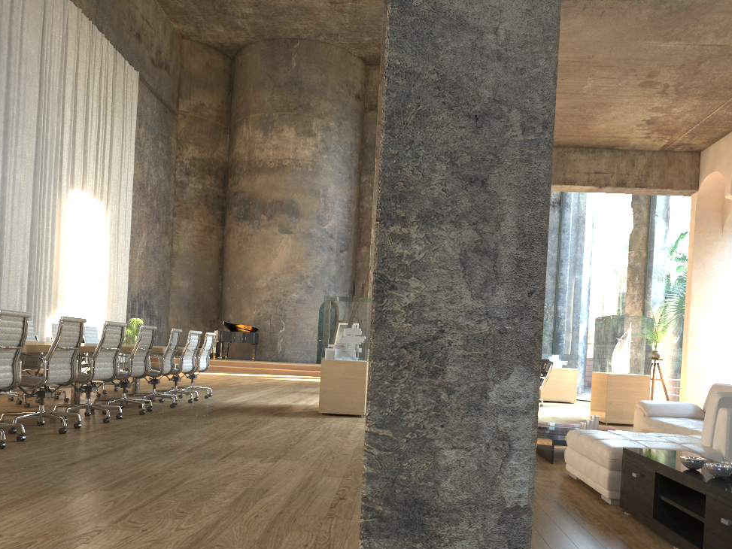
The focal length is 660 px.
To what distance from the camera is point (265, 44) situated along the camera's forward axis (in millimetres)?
24324

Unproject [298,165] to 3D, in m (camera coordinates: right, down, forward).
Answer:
(-2.35, -3.75, 23.64)

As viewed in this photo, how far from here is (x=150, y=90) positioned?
21632 millimetres

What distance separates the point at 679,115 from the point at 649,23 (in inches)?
95.2

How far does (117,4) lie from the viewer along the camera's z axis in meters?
19.3

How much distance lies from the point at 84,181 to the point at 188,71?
9108mm

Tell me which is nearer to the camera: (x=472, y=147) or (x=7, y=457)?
(x=472, y=147)

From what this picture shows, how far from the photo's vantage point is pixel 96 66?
17.6 m

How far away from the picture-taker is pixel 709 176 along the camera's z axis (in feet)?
30.1

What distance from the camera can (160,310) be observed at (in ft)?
74.3

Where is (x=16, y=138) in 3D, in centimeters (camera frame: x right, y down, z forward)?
(-717, -277, 1400)

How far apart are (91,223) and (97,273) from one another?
1.33 m

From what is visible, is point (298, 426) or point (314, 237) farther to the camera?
point (314, 237)

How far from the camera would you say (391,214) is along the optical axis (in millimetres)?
1757

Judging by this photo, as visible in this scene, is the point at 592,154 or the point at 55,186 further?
the point at 55,186

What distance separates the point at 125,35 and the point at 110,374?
15628 mm

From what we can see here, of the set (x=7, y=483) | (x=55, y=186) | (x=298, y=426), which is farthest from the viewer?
(x=55, y=186)

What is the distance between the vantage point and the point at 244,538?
279 cm

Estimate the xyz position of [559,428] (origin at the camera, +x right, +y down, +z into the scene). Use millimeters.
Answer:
(1894, 1499, 6341)

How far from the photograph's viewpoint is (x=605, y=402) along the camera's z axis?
915 cm

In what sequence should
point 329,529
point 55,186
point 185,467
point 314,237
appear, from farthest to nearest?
point 314,237, point 55,186, point 185,467, point 329,529

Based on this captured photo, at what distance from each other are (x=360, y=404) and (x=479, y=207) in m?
6.89

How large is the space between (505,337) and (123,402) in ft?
22.2
